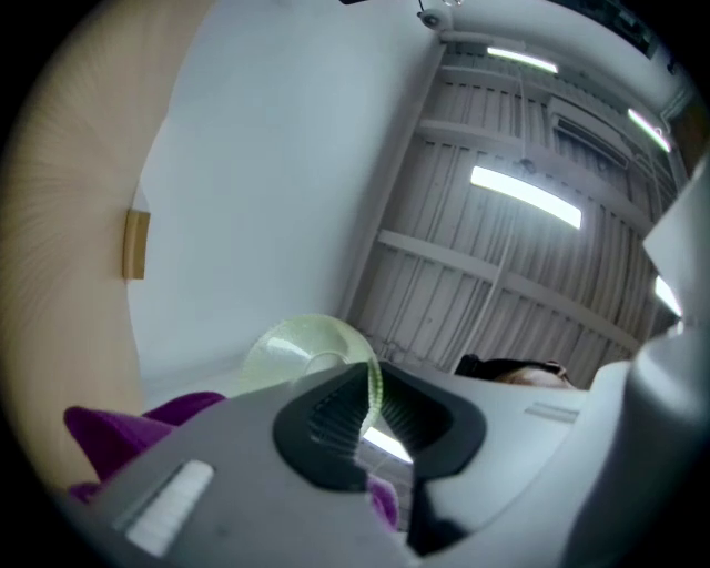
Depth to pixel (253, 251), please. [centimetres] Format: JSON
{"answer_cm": 84.3}

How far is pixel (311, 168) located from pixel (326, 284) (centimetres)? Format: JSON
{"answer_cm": 98.0}

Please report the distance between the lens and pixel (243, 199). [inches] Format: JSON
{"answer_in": 27.5}

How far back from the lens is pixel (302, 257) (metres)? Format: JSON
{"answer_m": 1.183}

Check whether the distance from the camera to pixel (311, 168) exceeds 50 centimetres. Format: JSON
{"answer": true}

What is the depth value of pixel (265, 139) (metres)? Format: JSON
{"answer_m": 0.646}

